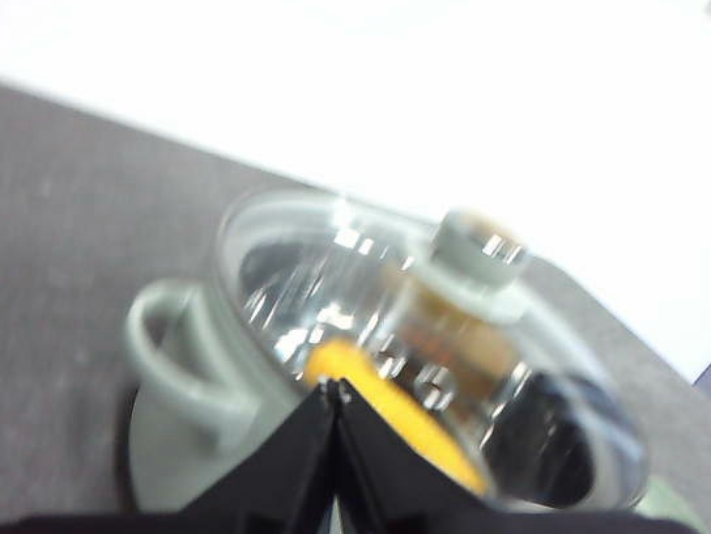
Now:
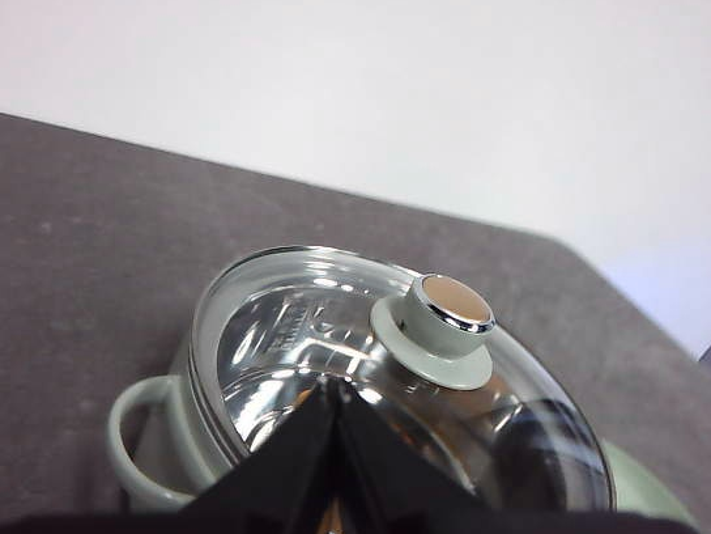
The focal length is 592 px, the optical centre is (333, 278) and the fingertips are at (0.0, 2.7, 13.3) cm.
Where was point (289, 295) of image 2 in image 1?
[306, 251]
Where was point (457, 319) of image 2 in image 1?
[490, 248]
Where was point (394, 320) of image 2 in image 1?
[424, 253]
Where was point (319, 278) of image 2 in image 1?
[337, 236]
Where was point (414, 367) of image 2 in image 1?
[447, 293]
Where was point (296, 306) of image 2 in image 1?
[311, 266]
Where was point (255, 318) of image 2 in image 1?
[271, 266]
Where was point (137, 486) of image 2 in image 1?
[159, 382]
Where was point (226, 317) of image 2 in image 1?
[246, 249]
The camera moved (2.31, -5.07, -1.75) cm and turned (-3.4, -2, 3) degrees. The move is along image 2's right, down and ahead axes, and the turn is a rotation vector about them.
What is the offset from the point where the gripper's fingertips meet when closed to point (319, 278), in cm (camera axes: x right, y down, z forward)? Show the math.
In image 1: (337, 236)
Lens distortion: small
With the camera's turn undone = (337, 236) rotated by (3.4, 2, -3) degrees = (355, 200)
Shift in y = 200 - 278 = -78 px
Pixels from centre = 200 - 278 = -78 px
Depth = (focal length * move down - pixels from centre * move ahead) / shift = (592 * (-5.07) - (-78) * (-1.75)) / (-78) = (-3001.44 - 136.5) / (-78) = -3137.94 / (-78) = 40.2 cm
Right of the camera = (x - centre x) * depth / focal length = (319 - 333) * 40.2 / 592 = -1.0 cm
Down from the camera = (y - centre y) * depth / focal length = (278 - 278) * 40.2 / 592 = 0.0 cm
From the fingertips = (right, down, depth) - fingertips = (-1.0, 0.0, 40.2) - (0.0, 2.7, 13.3) = (-1.0, -2.7, 26.9) cm
Would the fingertips close on that exact spot? no
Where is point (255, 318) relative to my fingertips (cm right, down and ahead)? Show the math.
In image 1: (271, 266)
Lens distortion: small
With the camera's turn undone = (271, 266) rotated by (3.4, 2, -3) degrees = (290, 234)
Shift in y = 234 - 318 = -84 px
Pixels from centre = 234 - 278 = -44 px
Depth = (focal length * move down - pixels from centre * move ahead) / shift = (592 * (-5.07) - (-44) * (-1.75)) / (-84) = (-3001.44 - 77) / (-84) = -3078.44 / (-84) = 36.6 cm
Right of the camera = (x - centre x) * depth / focal length = (255 - 333) * 36.6 / 592 = -4.8 cm
Down from the camera = (y - centre y) * depth / focal length = (318 - 278) * 36.6 / 592 = 2.5 cm
From the fingertips = (right, down, depth) - fingertips = (-4.8, 2.5, 36.6) - (0.0, 2.7, 13.3) = (-4.8, -0.2, 23.3) cm
Would the fingertips close on that exact spot? no
